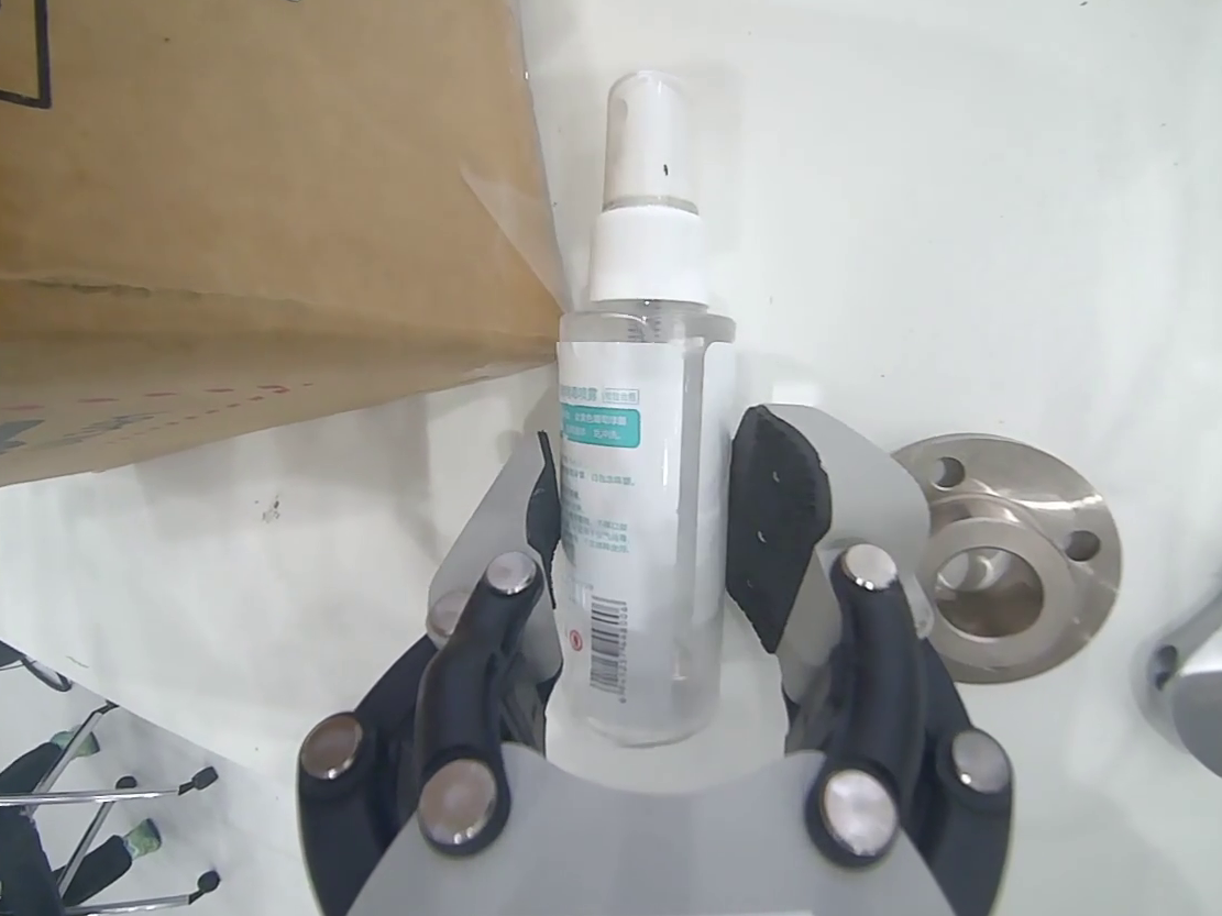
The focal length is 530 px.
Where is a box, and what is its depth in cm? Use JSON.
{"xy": [256, 209], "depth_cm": 7.0}
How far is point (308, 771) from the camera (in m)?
0.065
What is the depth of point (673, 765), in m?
0.155
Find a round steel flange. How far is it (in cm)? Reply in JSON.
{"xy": [1020, 572], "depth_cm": 9.8}
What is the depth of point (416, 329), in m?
0.095
